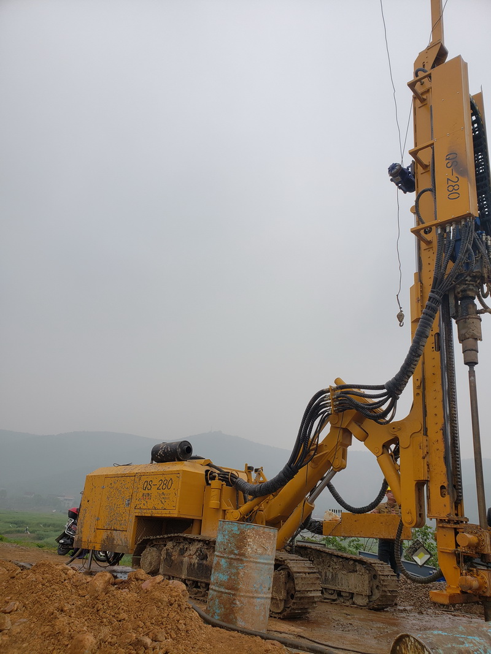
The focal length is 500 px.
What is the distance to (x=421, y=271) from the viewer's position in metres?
7.19

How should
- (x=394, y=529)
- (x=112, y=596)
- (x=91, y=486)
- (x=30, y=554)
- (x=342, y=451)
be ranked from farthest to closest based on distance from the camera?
(x=30, y=554) → (x=91, y=486) → (x=394, y=529) → (x=342, y=451) → (x=112, y=596)

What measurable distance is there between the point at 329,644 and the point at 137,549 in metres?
4.88

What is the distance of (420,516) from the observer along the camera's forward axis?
618 centimetres

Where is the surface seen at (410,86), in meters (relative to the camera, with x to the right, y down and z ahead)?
(2.58, -3.75, 7.77)

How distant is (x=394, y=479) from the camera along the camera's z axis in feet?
21.5

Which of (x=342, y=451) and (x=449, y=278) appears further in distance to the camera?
(x=342, y=451)

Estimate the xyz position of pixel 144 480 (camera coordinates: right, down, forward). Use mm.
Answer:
(-1903, 2891, 9398)

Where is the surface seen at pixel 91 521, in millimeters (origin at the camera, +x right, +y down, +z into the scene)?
(-3160, 3998, 10250)

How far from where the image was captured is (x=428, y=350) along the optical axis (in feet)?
21.8

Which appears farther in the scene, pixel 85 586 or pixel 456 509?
pixel 456 509

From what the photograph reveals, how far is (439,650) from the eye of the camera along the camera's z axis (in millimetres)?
3172

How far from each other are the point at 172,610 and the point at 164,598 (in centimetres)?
13

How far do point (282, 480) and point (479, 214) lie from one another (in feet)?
16.0

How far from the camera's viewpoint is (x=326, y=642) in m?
5.35

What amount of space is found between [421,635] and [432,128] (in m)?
6.43

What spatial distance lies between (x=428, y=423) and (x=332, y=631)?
286 centimetres

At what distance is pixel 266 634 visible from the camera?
460cm

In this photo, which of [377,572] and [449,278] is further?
[377,572]

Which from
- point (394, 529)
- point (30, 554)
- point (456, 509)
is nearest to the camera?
point (456, 509)

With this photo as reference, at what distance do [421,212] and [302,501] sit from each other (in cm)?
489

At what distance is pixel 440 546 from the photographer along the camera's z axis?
5781 millimetres

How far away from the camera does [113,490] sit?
10.0 m
